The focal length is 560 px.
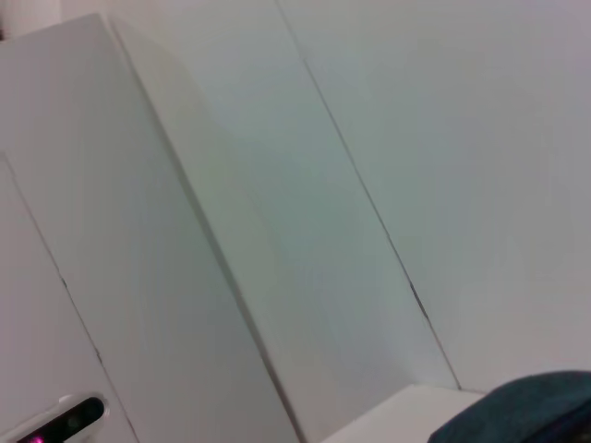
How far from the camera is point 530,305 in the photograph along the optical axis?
56.5 centimetres

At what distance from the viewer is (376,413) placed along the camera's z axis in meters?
0.763

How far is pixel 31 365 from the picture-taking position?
123.5 centimetres

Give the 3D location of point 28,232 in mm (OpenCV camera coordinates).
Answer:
(-616, 18, 1271)

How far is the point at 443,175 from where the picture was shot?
591mm

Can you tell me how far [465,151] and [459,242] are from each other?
0.111 meters

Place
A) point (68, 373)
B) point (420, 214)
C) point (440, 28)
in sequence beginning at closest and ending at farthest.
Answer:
point (440, 28), point (420, 214), point (68, 373)

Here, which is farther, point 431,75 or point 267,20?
point 267,20

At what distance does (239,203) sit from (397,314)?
461mm

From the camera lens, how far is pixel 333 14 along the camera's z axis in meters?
0.630

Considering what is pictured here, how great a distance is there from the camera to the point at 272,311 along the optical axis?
48.05 inches

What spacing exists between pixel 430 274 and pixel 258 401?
815 millimetres

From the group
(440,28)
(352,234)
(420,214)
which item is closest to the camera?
(440,28)

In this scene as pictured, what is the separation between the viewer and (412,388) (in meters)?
0.798

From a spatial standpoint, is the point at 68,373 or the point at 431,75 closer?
the point at 431,75

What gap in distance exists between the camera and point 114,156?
4.407 ft

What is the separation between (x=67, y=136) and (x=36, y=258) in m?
0.293

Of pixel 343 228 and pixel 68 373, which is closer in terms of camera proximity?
pixel 343 228

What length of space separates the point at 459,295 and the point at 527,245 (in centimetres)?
13.6

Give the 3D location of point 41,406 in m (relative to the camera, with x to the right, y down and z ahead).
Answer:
(-0.565, 0.396, 1.223)

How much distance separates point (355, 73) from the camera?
0.642 meters

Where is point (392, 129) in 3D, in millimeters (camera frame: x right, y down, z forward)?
(103, -106, 629)

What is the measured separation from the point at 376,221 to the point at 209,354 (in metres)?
0.760
